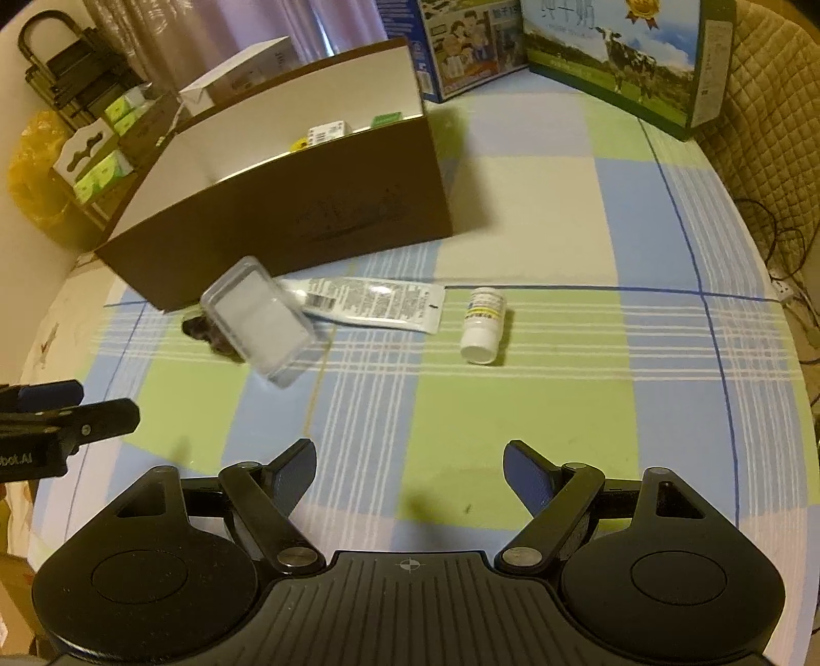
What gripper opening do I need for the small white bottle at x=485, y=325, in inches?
1.1 in
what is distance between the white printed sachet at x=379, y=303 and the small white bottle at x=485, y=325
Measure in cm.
9.2 cm
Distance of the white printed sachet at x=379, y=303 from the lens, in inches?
11.7 in
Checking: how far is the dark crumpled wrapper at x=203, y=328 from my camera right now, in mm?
281 mm
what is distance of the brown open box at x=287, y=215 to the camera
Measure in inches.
11.0 in
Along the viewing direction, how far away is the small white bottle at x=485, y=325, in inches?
9.6 in
